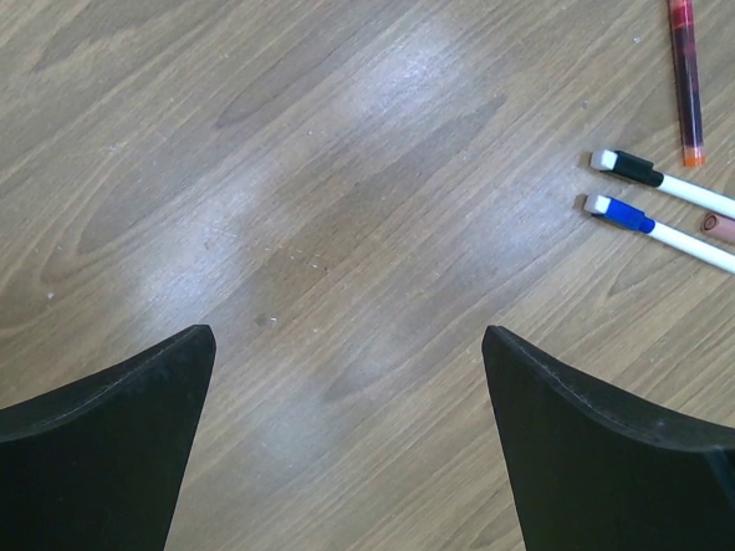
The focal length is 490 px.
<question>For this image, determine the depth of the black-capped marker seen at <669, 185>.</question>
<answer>roughly 27.2 cm</answer>
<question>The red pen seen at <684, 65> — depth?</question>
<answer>roughly 26.5 cm</answer>
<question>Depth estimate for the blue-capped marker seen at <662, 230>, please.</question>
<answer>roughly 27.5 cm</answer>
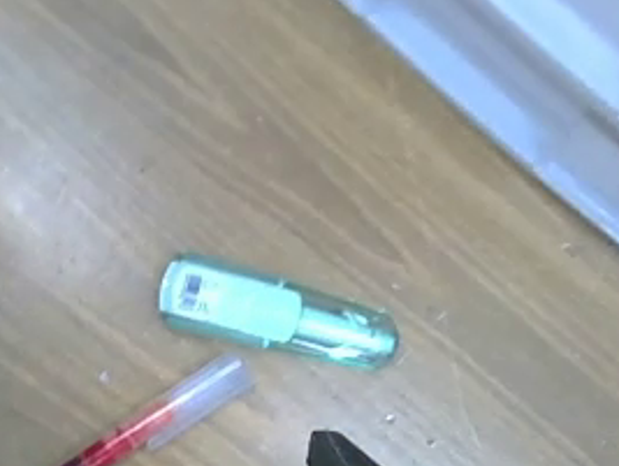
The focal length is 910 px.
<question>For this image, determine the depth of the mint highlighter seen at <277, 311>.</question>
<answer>roughly 31.8 cm</answer>
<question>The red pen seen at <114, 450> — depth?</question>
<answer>roughly 30.7 cm</answer>
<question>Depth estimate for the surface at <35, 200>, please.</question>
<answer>roughly 32.5 cm</answer>
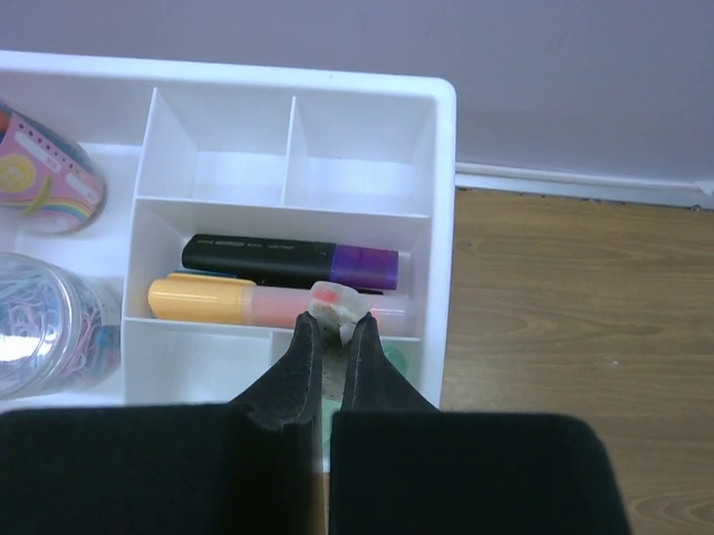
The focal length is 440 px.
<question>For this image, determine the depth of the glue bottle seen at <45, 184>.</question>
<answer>roughly 19.5 cm</answer>
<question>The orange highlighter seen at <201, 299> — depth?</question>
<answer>roughly 18.7 cm</answer>
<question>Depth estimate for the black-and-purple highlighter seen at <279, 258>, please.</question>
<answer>roughly 20.9 cm</answer>
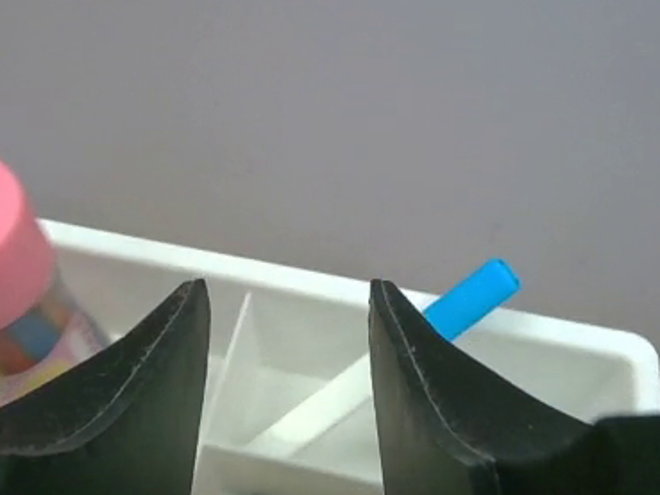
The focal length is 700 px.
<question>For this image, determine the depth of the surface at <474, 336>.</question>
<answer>roughly 22.8 cm</answer>
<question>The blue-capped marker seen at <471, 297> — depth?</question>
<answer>roughly 22.1 cm</answer>
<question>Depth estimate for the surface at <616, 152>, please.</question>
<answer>roughly 29.0 cm</answer>
